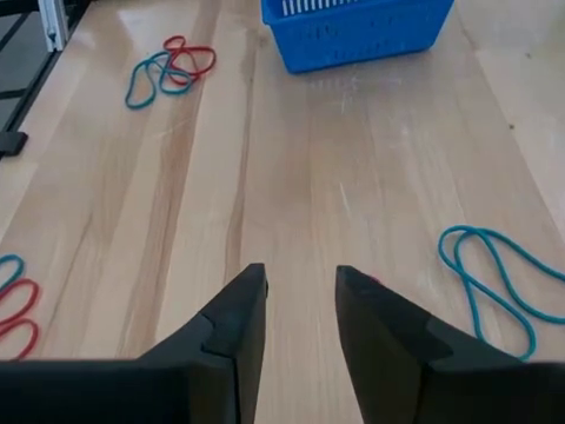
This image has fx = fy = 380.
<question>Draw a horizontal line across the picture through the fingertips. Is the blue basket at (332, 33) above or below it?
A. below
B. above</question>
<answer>B. above</answer>
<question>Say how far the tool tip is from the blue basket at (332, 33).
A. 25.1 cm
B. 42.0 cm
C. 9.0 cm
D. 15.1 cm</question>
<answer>A. 25.1 cm</answer>
